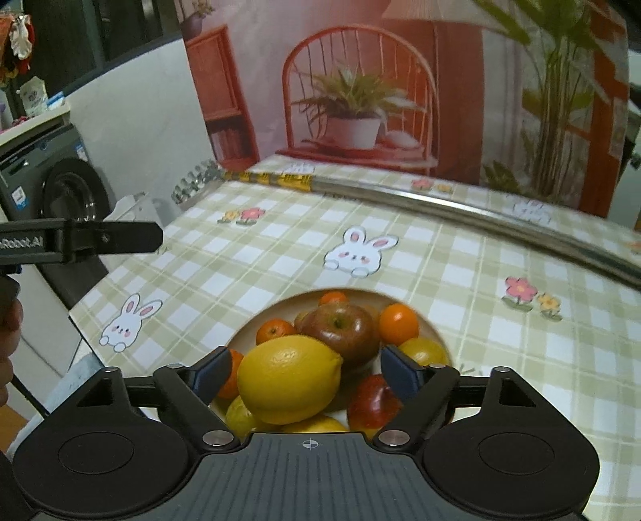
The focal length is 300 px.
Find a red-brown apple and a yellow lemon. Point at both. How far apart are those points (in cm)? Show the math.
Red-brown apple: at (343, 326), depth: about 21.4 cm
Yellow lemon: at (426, 351), depth: about 20.0 cm
Difference in the image plane: about 6.2 cm
Depth difference = 21.4 - 20.0 = 1.4 cm
Straight-line distance = sqrt(difference in the image plane^2 + depth difference^2) = sqrt(6.2^2 + 1.4^2) = 6.4 cm
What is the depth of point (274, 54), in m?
0.62
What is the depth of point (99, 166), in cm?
119.0
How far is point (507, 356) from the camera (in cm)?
22.5
